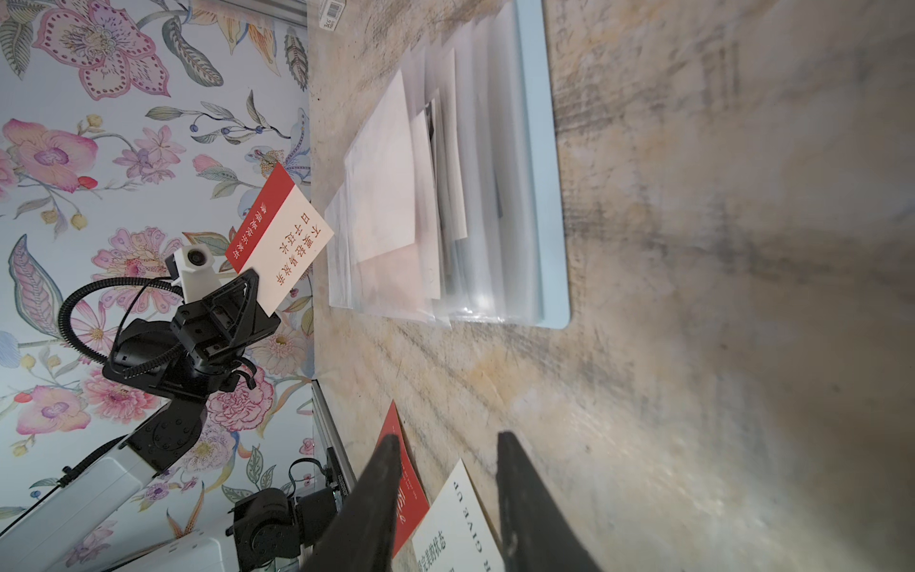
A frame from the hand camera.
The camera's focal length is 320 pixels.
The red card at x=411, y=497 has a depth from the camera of 28.2 centimeters.
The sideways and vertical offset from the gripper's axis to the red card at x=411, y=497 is 3.2 centimeters left and 20.2 centimeters down.
